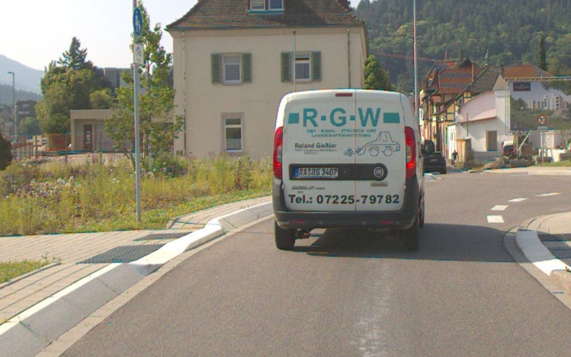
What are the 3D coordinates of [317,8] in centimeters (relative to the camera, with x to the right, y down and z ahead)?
(191, -988, 6253)

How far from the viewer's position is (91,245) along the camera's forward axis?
13.2m

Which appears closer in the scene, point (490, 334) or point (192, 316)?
point (490, 334)

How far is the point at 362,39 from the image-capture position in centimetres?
6853

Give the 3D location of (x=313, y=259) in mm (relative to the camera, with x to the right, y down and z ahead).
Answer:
(323, 863, 11669)

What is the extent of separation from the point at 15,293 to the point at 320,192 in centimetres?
420

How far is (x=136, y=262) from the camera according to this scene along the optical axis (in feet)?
35.6

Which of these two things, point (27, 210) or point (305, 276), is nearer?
point (305, 276)

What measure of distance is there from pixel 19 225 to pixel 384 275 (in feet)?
25.1

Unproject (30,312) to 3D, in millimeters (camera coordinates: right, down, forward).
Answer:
(-1824, 908, 7657)

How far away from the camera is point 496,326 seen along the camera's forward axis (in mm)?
7632

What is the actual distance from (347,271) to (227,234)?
4.24 meters

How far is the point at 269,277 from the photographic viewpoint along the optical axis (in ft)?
33.3

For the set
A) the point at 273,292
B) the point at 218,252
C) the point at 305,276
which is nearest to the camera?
the point at 273,292

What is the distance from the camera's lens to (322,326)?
7681mm

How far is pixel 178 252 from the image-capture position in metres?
12.3

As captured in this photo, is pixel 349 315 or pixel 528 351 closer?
pixel 528 351

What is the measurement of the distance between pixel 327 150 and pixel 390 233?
1260mm

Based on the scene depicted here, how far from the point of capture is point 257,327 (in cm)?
776

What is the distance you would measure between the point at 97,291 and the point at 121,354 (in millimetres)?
1979

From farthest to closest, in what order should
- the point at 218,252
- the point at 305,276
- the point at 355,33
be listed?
the point at 355,33, the point at 218,252, the point at 305,276

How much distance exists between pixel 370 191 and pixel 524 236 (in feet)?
8.83

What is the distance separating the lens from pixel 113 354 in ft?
22.6
